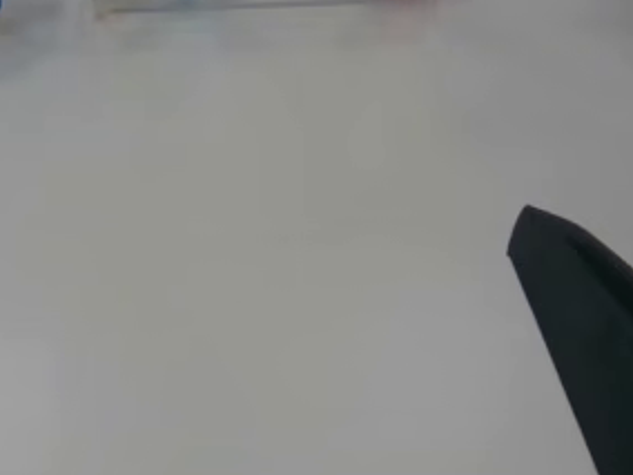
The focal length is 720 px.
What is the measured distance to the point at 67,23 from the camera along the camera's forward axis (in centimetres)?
46.7

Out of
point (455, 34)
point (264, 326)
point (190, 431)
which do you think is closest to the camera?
point (190, 431)

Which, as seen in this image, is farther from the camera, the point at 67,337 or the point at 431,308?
the point at 431,308

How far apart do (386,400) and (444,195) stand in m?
0.13

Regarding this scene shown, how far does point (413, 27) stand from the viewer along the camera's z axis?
0.50m

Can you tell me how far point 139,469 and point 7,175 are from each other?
18.1cm

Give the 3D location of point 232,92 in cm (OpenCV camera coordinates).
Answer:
(-4.9, -8.4, 41.7)

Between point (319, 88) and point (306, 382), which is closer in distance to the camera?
point (306, 382)

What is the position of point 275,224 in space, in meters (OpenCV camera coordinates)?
(-0.020, -0.006, 0.335)

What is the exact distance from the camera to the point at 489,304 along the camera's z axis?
0.31 m

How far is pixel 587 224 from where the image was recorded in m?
0.36

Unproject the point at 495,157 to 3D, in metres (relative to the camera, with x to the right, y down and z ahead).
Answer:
(0.088, -0.041, 0.393)

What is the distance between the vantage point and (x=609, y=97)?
0.45 meters

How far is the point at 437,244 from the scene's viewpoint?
336mm

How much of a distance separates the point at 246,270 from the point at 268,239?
23 mm

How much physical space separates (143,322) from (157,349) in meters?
0.01

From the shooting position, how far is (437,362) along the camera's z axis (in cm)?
28.5

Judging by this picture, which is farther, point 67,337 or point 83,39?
point 83,39

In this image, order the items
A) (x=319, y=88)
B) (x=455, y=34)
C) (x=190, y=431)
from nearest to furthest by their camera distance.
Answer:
1. (x=190, y=431)
2. (x=319, y=88)
3. (x=455, y=34)

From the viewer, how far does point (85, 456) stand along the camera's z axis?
234 mm

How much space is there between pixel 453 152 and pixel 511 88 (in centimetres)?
8.1

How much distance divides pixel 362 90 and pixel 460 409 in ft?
0.72

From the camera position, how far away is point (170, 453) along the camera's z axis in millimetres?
240
